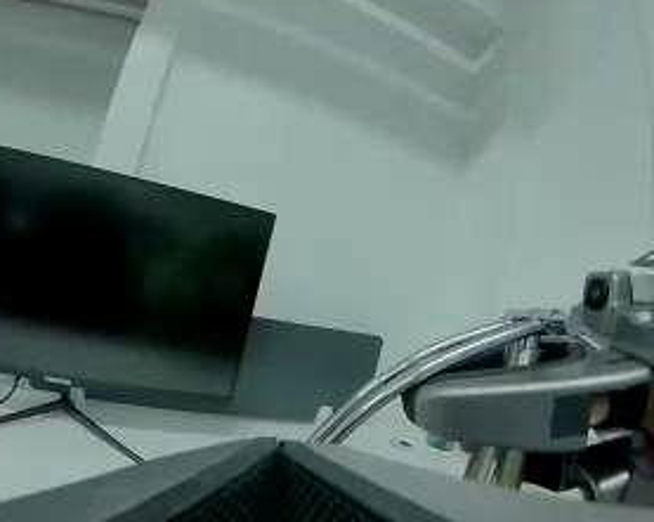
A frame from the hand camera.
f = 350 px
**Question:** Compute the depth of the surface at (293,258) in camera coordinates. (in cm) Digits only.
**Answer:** 85.7

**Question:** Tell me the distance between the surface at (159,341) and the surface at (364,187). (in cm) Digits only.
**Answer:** 63.5

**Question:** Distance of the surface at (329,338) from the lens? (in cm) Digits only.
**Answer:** 81.7

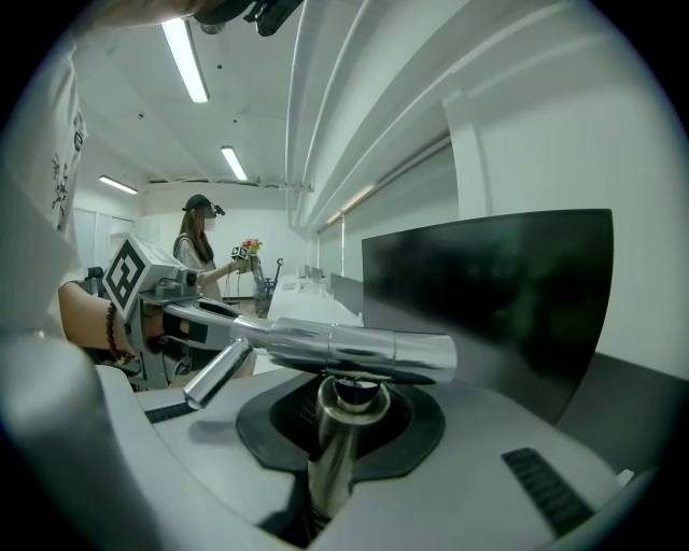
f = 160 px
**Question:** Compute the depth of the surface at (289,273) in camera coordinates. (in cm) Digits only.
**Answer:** 377.2

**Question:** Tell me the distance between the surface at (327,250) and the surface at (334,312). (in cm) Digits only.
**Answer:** 198.6

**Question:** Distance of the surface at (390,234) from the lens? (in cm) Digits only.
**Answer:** 42.6

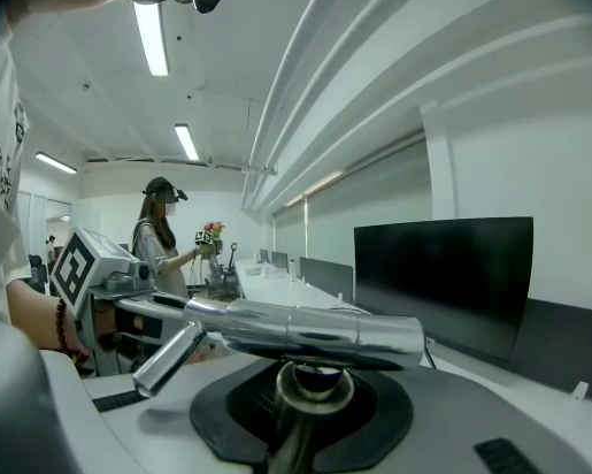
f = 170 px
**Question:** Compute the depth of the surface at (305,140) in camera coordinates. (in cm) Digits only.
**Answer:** 148.8

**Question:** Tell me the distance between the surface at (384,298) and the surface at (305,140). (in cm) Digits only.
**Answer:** 145.6

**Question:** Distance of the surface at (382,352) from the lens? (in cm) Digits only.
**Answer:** 5.8

